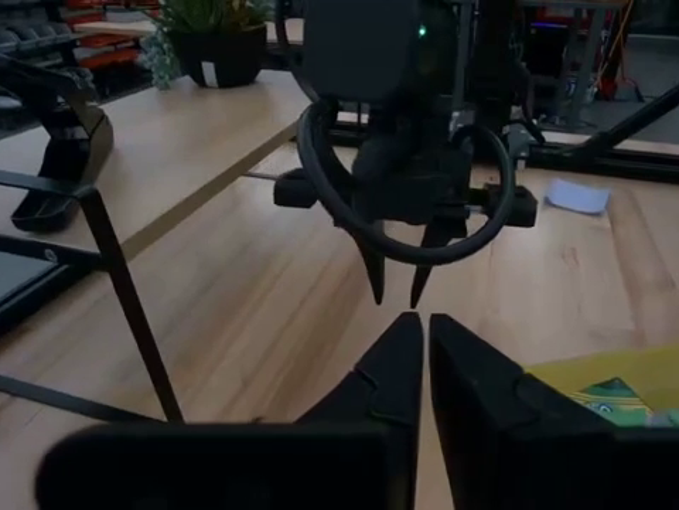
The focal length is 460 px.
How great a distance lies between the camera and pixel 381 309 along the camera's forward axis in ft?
1.412

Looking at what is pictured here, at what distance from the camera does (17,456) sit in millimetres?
321

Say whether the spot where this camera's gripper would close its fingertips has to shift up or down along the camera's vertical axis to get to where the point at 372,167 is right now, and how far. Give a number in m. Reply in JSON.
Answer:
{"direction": "up", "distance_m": 0.071}

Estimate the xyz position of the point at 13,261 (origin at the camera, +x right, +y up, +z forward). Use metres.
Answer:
(-0.330, -0.007, 0.501)

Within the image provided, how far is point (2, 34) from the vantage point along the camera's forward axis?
3.671 meters

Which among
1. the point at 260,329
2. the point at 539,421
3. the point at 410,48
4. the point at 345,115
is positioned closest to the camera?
the point at 539,421

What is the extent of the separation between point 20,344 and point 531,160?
2.215ft

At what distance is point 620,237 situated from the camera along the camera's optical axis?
520 millimetres

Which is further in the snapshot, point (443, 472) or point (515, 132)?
point (515, 132)

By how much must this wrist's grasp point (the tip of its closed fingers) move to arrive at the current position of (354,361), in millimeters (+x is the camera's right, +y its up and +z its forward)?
(-9, -67, 269)

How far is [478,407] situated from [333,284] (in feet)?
1.316

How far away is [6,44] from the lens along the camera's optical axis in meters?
3.666

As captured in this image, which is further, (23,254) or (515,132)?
(515,132)

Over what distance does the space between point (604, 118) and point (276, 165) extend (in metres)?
2.962

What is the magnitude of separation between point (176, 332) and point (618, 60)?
3925mm

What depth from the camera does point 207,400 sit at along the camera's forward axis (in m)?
0.352

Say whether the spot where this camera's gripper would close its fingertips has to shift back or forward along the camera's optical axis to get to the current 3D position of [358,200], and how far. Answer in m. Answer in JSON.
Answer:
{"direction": "forward", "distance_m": 0.161}

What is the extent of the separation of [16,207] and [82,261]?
7.7 centimetres

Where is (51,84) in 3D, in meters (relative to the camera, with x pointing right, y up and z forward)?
(-0.167, 0.099, 0.285)

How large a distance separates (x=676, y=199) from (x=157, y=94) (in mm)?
683

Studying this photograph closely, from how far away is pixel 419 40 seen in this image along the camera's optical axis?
8.68 inches

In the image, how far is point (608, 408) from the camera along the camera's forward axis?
0.311 metres

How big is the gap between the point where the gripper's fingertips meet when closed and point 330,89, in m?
0.162

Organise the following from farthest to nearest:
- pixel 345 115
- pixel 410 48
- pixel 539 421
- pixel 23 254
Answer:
pixel 345 115 → pixel 23 254 → pixel 410 48 → pixel 539 421

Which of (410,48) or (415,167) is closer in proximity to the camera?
(410,48)

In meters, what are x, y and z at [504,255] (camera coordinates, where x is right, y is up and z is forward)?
(0.184, -0.001, 0.496)

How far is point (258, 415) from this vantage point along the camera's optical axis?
0.337m
